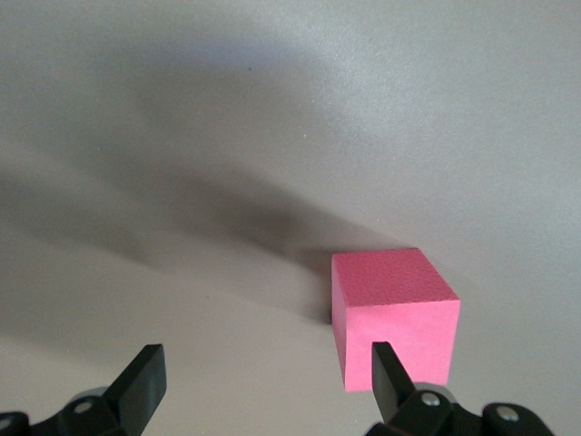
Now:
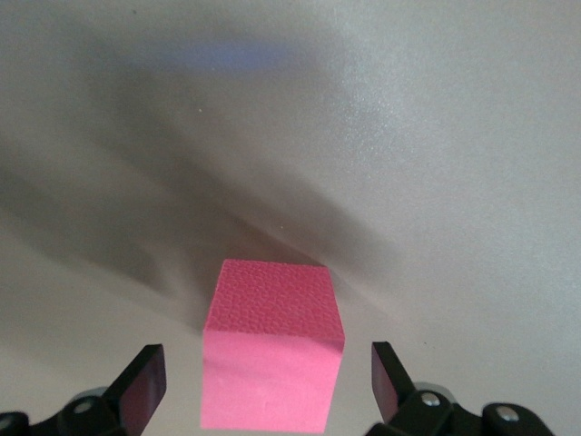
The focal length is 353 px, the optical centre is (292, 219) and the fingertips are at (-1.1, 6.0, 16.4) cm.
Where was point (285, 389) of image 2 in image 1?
[413, 348]
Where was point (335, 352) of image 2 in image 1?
[452, 312]
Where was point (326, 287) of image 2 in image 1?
[425, 263]
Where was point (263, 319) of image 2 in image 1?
[388, 294]
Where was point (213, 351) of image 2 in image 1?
[354, 323]
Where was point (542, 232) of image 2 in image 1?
out of view
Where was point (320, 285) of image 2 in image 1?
[420, 262]
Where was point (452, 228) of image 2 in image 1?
[524, 198]
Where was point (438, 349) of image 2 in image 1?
[523, 307]
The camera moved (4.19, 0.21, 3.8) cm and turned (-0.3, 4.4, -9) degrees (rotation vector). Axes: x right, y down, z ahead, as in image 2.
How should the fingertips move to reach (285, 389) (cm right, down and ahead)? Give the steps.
Same point in image 1: (413, 348)
Lens distortion: small
With the camera's turn undone = (413, 348) rotated by (0.3, -4.4, 9) degrees = (363, 358)
Parallax in x = 363 - 285 = 78 px
Pixels from centre = 363 - 292 = 71 px
Depth = (focal length × move right - pixels from centre × move ahead) / parallax = (353 × 4.19 - 71 × 3.8) / 78 = (1479.07 - 269.8) / 78 = 1209.27 / 78 = 15.5 cm
Right of the camera = (x - centre x) × depth / focal length = (285 - 292) × 15.5 / 353 = -0.3 cm
Down from the camera = (y - centre y) × depth / focal length = (389 - 219) × 15.5 / 353 = 7.5 cm
Offset = (right, down, depth) - fingertips = (-0.3, 7.5, 15.5) - (-1.1, 6.0, 16.4) = (0.8, 1.5, -0.9) cm
Would closing now pinch that exact spot? maybe
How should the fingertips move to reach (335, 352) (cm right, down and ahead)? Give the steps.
Same point in image 1: (452, 312)
Lens distortion: small
With the camera's turn undone = (452, 312) rotated by (0.3, -4.4, 9) degrees = (405, 328)
Parallax in x = 405 - 335 = 70 px
Pixels from centre = 405 - 292 = 113 px
Depth = (focal length × move right - pixels from centre × move ahead) / parallax = (353 × 4.19 - 113 × 3.8) / 70 = (1479.07 - 429.4) / 70 = 1049.67 / 70 = 15.0 cm
Right of the camera = (x - centre x) × depth / focal length = (335 - 292) × 15.0 / 353 = 1.8 cm
Down from the camera = (y - centre y) × depth / focal length = (352 - 219) × 15.0 / 353 = 5.7 cm
Offset = (right, down, depth) - fingertips = (1.8, 5.7, 15.0) - (-1.1, 6.0, 16.4) = (2.9, -0.3, -1.4) cm
Would closing now pinch that exact spot? maybe
